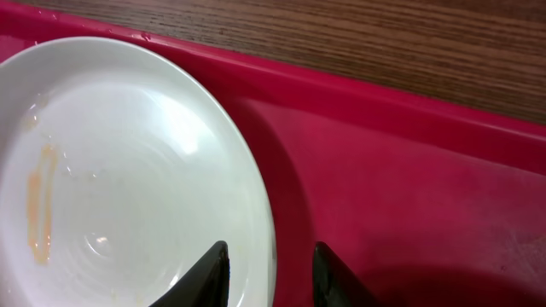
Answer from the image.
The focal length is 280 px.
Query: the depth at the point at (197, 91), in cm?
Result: 11.5 cm
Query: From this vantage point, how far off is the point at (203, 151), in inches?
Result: 4.8 in
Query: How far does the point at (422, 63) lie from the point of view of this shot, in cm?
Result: 11.8 cm
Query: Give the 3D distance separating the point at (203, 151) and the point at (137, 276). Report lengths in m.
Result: 0.076 m
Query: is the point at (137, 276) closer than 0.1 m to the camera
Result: no
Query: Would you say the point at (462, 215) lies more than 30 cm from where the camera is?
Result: no
